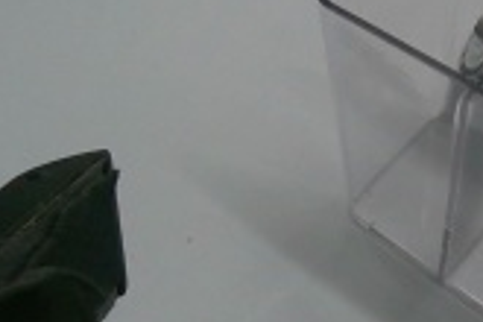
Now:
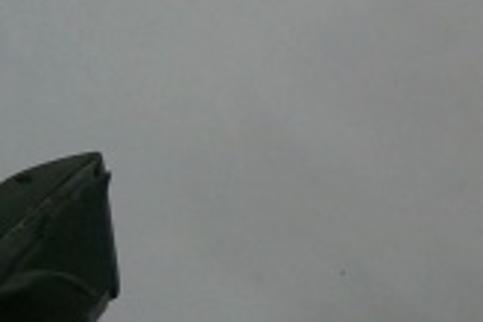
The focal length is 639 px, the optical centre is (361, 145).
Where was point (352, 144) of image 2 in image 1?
out of view
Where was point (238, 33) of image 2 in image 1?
out of view
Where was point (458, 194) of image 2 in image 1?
out of view
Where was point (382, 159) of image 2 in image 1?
out of view
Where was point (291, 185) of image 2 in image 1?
out of view
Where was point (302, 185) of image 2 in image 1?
out of view
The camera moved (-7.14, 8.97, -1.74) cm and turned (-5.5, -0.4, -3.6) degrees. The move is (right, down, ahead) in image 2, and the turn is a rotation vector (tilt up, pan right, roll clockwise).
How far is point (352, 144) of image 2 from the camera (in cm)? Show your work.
Match in image 1: out of view, so can't triangulate
Depth ≈ 19.8 cm
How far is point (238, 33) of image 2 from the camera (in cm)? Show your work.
Match in image 1: out of view, so can't triangulate
Depth ≈ 22.0 cm
